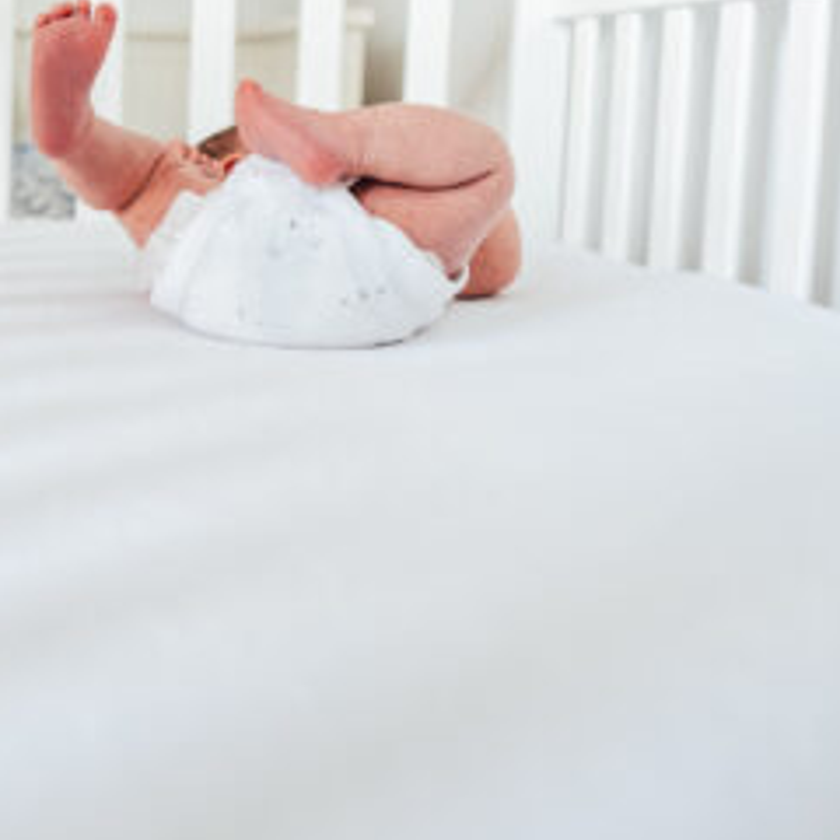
Now find how far the baby at <327, 169> is from the white onesie with dots at <292, 267>. Report lengths in cm. Return JSON.
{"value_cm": 6.5}

How far is the baby from me, looking through this camera in cm? Return JSON.
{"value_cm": 92.4}

Say the depth of the white onesie with dots. Report lengths in cm. Return JSON.
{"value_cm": 89.1}

